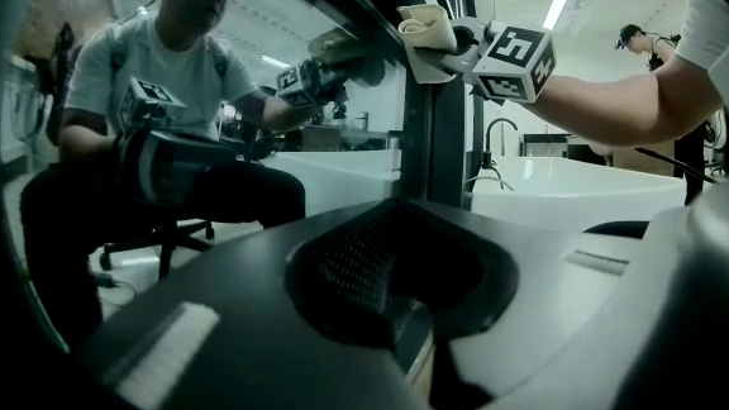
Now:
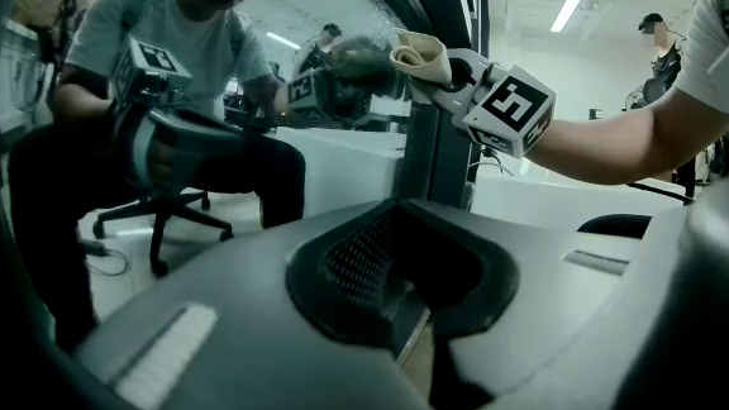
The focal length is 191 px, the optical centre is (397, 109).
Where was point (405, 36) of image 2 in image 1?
moved
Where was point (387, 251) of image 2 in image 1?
on the gripper
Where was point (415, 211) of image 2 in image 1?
on the gripper
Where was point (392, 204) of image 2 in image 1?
on the gripper
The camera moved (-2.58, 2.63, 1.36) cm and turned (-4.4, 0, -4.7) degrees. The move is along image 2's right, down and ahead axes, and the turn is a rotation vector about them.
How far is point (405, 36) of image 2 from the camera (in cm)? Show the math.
Match in image 1: it moved, so can't triangulate
Depth ≈ 22.3 cm
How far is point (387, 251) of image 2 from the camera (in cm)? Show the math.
Match in image 1: it moves with the camera, so can't triangulate
Depth ≈ 9.5 cm
